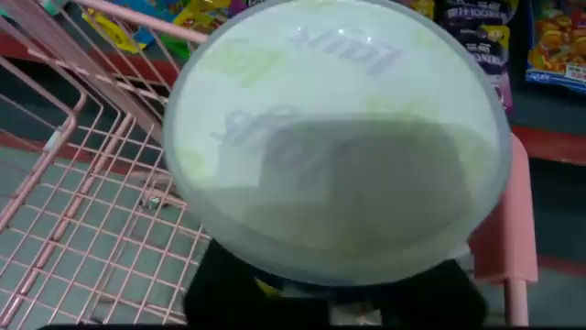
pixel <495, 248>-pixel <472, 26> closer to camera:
Pixel <495, 248>
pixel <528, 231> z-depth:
13.8 centimeters
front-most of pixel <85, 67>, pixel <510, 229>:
Pixel <510, 229>
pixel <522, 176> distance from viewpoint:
14.8 centimeters
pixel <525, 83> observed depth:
42.5 centimeters
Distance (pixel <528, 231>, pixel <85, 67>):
37.1 centimeters
